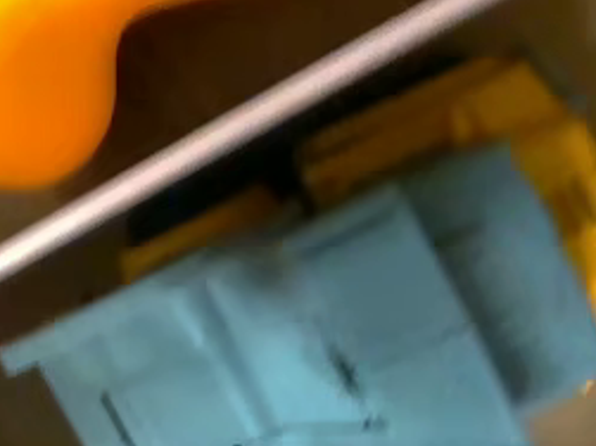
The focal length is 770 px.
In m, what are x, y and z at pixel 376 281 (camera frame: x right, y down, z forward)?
(0.012, 0.009, 0.130)

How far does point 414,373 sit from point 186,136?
7.9 cm

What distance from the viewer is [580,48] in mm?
180

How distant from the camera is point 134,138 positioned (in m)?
0.18

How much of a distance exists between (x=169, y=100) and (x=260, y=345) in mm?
68

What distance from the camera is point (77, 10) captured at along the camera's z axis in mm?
125

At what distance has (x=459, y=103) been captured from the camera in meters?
0.15

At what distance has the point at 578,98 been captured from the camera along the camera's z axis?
0.18 m

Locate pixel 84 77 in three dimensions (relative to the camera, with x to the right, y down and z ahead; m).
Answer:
(-0.040, -0.027, 0.139)

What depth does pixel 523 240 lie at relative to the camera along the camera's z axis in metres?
0.13

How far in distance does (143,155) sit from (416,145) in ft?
0.22

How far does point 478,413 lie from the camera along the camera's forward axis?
13.2cm

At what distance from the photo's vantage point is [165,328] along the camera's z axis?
14.3 cm

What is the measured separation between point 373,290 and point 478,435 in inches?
1.11

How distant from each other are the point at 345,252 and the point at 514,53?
74 mm

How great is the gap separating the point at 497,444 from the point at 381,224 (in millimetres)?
39

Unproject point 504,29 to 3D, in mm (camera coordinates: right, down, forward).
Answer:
(43, -42, 178)

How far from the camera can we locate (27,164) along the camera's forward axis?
0.476 ft
